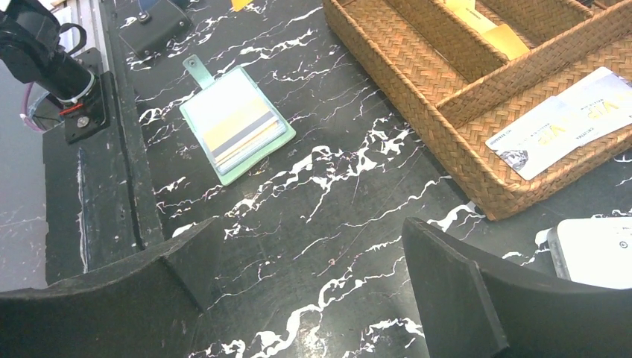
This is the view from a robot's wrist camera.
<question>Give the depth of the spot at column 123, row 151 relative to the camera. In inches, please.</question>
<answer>Its depth is about 17.6 inches.</answer>
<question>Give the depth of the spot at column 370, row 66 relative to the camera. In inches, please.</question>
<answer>Its depth is about 14.3 inches.</answer>
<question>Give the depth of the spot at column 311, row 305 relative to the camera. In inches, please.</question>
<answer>Its depth is about 11.7 inches.</answer>
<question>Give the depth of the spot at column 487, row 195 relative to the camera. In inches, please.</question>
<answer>Its depth is about 10.4 inches.</answer>
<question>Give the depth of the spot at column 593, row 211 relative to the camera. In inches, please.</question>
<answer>Its depth is about 10.8 inches.</answer>
